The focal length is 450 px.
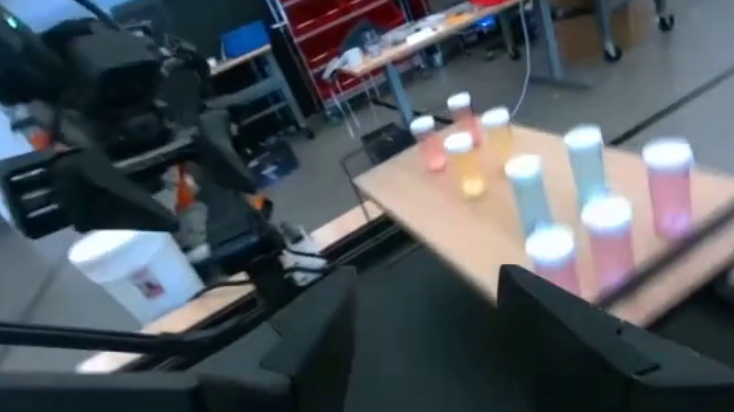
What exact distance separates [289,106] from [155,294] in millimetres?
2539

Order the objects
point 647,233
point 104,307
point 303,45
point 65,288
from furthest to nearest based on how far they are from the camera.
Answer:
point 303,45, point 65,288, point 104,307, point 647,233

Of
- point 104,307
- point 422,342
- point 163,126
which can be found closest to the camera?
point 163,126

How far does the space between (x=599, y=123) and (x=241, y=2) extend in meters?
3.28

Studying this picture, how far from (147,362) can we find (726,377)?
28.72 inches

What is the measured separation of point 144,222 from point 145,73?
0.365 ft

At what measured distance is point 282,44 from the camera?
4.24m

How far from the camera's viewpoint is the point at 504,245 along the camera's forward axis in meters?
0.36

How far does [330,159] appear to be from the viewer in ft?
12.06

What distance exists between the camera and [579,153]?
330mm

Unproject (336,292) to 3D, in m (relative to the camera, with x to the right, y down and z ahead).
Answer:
(-0.006, 0.017, 0.087)

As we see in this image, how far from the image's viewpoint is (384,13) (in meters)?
4.33

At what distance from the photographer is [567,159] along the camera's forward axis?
43.0cm

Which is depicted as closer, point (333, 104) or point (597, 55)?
point (597, 55)

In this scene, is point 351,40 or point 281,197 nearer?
point 351,40

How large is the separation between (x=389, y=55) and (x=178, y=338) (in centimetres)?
218.1

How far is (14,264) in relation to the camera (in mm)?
3910

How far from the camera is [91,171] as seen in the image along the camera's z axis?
0.29 m

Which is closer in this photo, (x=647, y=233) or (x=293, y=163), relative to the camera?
(x=647, y=233)

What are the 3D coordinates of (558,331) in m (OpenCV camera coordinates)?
(0.033, 0.022, 0.075)

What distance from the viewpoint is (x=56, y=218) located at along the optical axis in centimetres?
30.0

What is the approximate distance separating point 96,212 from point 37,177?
0.04m

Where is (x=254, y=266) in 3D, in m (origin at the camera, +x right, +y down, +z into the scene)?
(-0.158, 0.085, 0.628)
